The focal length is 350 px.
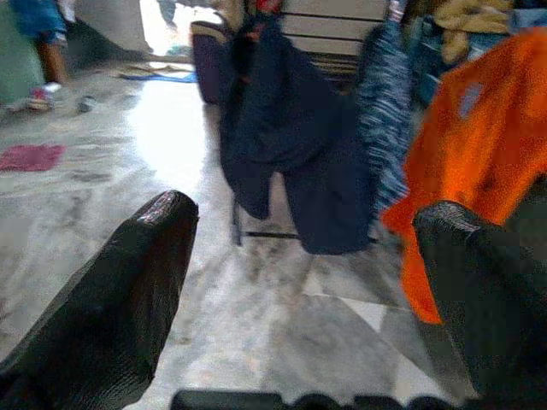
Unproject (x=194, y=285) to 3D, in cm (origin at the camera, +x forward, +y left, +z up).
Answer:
(103.8, 23.5, -25.1)

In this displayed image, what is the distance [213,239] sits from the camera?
47.40 inches

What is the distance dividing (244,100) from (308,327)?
0.67m

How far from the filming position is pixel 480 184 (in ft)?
1.93

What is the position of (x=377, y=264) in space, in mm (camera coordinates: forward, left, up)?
(1165, -349, -211)

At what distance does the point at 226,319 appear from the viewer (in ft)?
3.13

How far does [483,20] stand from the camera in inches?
38.28

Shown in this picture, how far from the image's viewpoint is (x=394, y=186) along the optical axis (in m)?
0.55

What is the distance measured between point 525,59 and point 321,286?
0.76 meters

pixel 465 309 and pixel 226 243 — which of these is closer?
pixel 465 309

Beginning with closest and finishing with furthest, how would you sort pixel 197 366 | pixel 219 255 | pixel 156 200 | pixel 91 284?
pixel 91 284 → pixel 156 200 → pixel 197 366 → pixel 219 255

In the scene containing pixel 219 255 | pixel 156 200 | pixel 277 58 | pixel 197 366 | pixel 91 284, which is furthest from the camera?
pixel 219 255

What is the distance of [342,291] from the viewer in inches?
41.83

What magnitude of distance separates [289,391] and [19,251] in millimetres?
939

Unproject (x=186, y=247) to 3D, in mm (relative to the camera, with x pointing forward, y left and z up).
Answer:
(96, 24, -13)

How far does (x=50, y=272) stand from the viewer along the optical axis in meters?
1.04

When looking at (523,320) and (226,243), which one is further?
(226,243)

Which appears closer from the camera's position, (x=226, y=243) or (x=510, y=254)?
(x=510, y=254)

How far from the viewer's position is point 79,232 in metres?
1.19

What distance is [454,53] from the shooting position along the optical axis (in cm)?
102.3

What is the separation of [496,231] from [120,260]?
78 mm

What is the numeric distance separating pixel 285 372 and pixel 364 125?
0.63m
